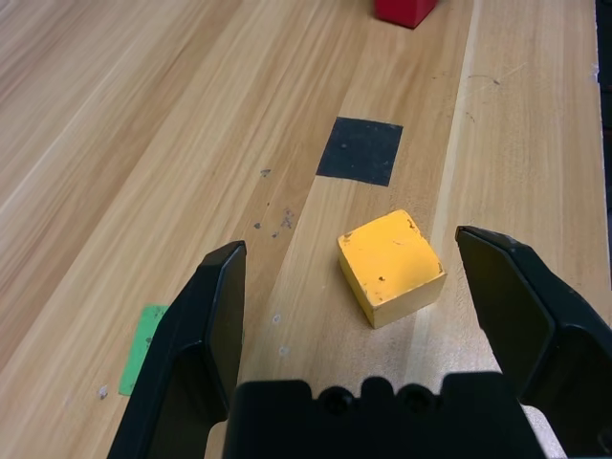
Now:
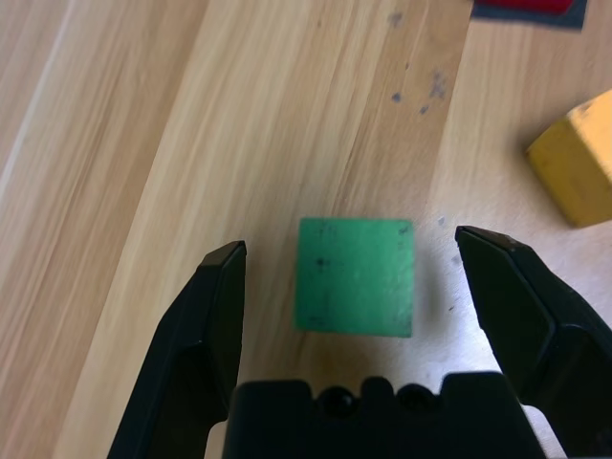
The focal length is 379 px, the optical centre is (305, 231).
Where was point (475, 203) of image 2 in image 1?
[303, 306]
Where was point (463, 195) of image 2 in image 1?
[295, 299]
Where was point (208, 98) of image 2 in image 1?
[123, 219]
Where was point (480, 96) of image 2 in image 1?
[316, 226]
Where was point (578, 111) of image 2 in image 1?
[346, 237]
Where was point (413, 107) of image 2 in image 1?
[268, 233]
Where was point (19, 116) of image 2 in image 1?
out of view
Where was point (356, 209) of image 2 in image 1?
hidden
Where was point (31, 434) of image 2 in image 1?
out of view
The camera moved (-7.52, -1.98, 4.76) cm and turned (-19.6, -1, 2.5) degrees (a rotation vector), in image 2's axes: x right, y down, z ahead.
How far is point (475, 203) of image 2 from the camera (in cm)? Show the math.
Same point in image 1: (303, 306)
Lens distortion: small
With the camera's turn undone = (303, 306) rotated by (19.6, 1, -2.5) degrees = (310, 175)
Shift in x = 310 - 475 = -165 px
Pixels from centre = 310 - 305 = 5 px
Depth = (focal length * move right - pixels from centre * move ahead) / shift = (379 * (-7.52) - 5 * 4.76) / (-165) = (-2850.08 - 23.8) / (-165) = -2873.88 / (-165) = 17.4 cm
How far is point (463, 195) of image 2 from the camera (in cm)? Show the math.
Same point in image 1: (295, 299)
Lens distortion: small
With the camera's turn undone = (295, 299) rotated by (19.6, 1, -2.5) degrees = (302, 168)
Shift in x = 302 - 463 = -161 px
Pixels from centre = 302 - 305 = -3 px
Depth = (focal length * move right - pixels from centre * move ahead) / shift = (379 * (-7.52) - (-3) * 4.76) / (-161) = (-2850.08 - (-14.28)) / (-161) = -2835.8 / (-161) = 17.6 cm
